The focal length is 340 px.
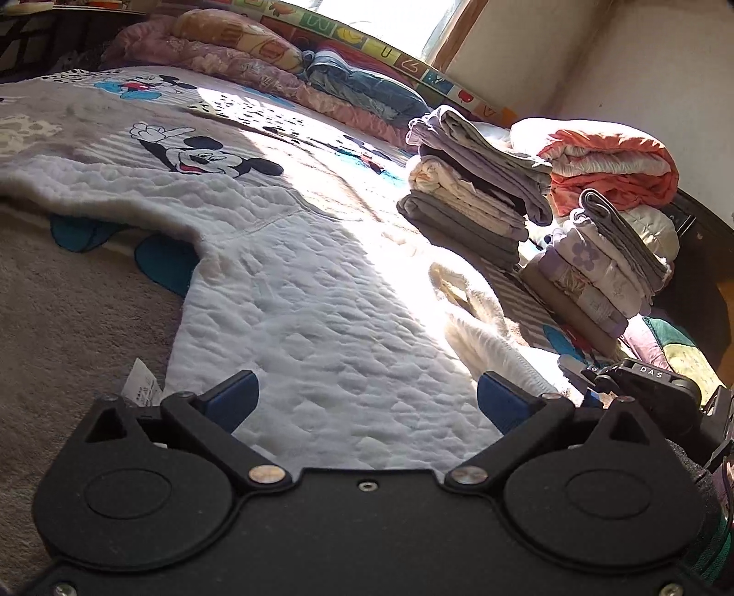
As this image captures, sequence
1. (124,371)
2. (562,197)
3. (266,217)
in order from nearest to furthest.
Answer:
(124,371), (266,217), (562,197)

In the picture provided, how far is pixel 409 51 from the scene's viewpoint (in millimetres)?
1463

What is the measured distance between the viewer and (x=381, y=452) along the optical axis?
170mm

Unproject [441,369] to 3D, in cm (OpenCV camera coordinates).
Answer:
(5.4, 5.5, 25.0)

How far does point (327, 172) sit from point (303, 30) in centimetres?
127.2

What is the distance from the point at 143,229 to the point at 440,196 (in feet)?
1.453

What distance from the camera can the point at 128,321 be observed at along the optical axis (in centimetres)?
16.0

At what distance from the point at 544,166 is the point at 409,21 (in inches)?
58.07

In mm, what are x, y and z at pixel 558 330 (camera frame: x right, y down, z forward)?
(306, 56, 490)

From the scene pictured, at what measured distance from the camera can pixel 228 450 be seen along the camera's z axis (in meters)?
0.062

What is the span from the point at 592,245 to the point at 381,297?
452mm

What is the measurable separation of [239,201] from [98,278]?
153mm

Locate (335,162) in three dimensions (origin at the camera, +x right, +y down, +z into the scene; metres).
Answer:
(-0.062, -0.247, 0.598)

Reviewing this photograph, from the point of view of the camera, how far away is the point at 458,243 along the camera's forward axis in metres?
0.554

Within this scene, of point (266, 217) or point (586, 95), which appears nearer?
point (266, 217)

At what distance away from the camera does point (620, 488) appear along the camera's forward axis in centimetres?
4.3

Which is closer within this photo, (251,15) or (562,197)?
(562,197)

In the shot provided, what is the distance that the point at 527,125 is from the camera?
3.561 feet

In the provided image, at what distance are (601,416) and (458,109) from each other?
1888 mm

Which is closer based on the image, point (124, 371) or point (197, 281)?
point (124, 371)

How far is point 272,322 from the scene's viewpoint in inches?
8.04

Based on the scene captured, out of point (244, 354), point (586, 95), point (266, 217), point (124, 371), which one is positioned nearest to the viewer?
point (124, 371)

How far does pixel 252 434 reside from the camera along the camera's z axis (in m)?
0.143
